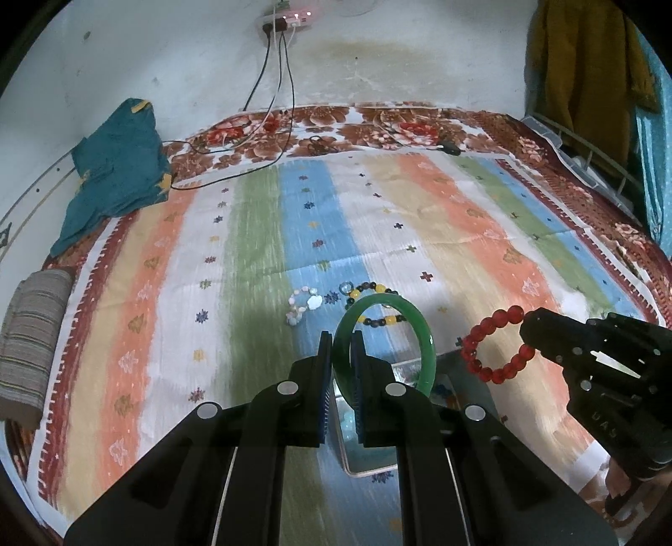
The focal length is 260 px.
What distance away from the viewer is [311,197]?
1.691ft

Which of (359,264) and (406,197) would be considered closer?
(359,264)

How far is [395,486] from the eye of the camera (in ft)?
0.609

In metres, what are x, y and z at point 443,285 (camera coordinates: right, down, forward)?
(0.150, 0.012, 0.358)

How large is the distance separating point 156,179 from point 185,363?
0.607m

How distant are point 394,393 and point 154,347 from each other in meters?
0.352

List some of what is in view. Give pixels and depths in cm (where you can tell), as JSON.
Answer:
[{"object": "striped bedspread", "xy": [462, 235], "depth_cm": 43.1}, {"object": "teal cloth", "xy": [114, 177]}, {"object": "green bangle", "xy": [424, 336]}, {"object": "red ring", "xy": [496, 345]}, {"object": "rolled striped cloth", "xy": [30, 332]}]

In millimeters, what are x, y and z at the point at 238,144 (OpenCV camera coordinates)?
(-334, -434, 717)

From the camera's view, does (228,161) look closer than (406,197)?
No

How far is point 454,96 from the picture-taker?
2.726ft

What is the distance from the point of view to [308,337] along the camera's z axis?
310 mm

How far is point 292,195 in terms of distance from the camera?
52.5 cm

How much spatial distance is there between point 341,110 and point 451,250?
2.296ft

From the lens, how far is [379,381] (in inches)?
3.42

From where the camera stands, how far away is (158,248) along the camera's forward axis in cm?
42.0

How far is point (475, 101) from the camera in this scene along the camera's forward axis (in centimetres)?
84.6

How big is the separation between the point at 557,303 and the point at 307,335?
1.361 feet

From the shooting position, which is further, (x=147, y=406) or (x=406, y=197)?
(x=406, y=197)
